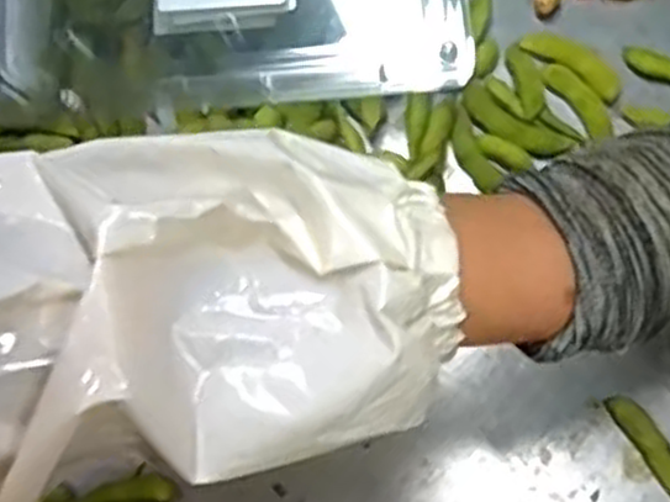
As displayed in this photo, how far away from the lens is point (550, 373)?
418 mm

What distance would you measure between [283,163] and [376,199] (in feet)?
0.10

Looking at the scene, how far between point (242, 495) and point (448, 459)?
3.47 inches

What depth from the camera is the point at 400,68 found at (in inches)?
17.15

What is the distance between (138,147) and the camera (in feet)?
0.99

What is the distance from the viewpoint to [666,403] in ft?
1.34

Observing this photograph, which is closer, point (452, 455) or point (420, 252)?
point (420, 252)

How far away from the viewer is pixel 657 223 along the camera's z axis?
28.9cm

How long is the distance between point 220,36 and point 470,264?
23.5cm

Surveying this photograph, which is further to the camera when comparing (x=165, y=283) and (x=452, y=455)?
(x=452, y=455)

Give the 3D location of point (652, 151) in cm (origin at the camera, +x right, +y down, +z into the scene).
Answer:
(10.5, -3.3, 30.1)

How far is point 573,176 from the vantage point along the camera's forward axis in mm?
309

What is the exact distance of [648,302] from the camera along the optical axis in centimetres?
29.0

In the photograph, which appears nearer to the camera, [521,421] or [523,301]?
[523,301]

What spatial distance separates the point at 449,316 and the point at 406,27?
0.20m

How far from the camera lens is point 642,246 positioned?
288mm

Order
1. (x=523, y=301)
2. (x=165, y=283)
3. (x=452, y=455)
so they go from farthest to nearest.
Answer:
(x=452, y=455)
(x=523, y=301)
(x=165, y=283)

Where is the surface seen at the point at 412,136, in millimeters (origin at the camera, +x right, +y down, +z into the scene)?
(38, -56, 450)

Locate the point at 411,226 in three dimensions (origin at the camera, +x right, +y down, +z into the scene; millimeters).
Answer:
(23, -8, 280)

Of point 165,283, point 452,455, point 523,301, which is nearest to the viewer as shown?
point 165,283

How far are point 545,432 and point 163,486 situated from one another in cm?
16.4

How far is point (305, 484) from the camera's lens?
1.350 feet

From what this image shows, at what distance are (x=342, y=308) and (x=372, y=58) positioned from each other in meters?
0.20
